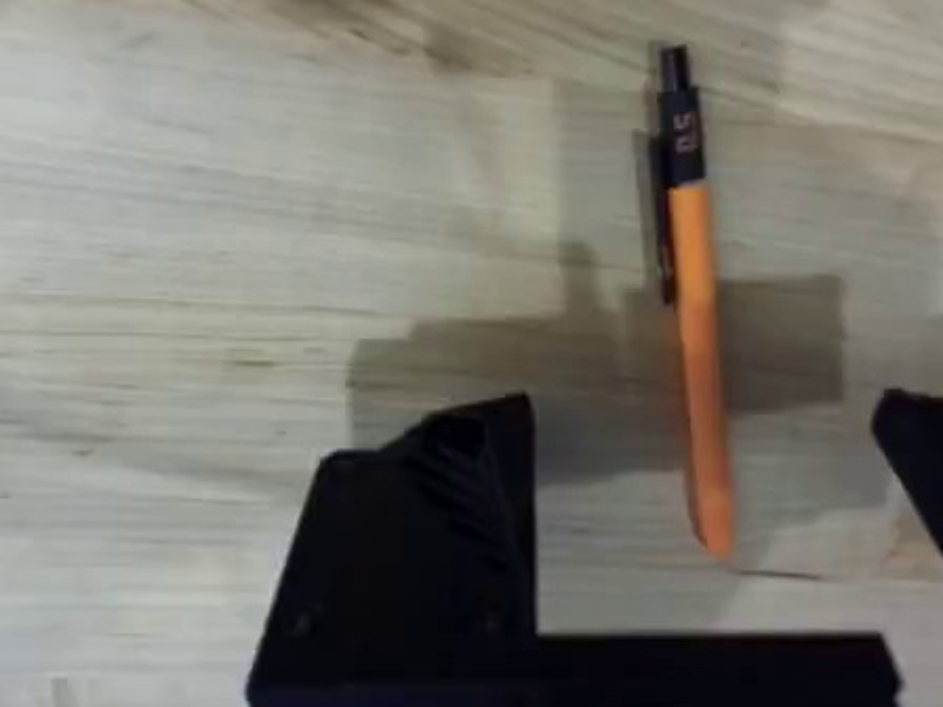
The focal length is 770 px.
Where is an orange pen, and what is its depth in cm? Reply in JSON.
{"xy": [676, 146], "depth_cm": 19.2}
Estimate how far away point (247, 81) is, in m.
0.18
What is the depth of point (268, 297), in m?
0.20
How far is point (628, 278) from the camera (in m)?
0.21
